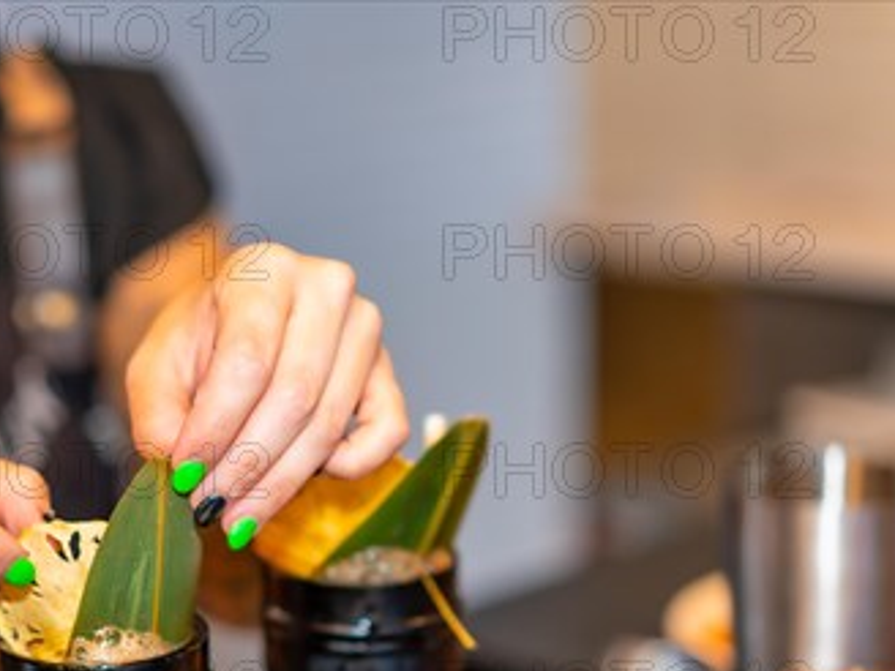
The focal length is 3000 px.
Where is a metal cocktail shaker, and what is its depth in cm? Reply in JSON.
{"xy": [828, 563], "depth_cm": 125.7}
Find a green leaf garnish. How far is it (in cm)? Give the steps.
Position in the image: (145, 563)
Edge pixels: (129, 631), (165, 462)
Apparent size = √((165 - 129)² + (631 - 462)²) = 173 px
True size ≈ 5.3 cm
Distance from the camera = focal length · true size / apparent size = 3000 · 5.3 / 173 = 91.9 cm
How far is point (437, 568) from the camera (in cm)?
100.8
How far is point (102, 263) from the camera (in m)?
1.45
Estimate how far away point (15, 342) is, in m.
1.42
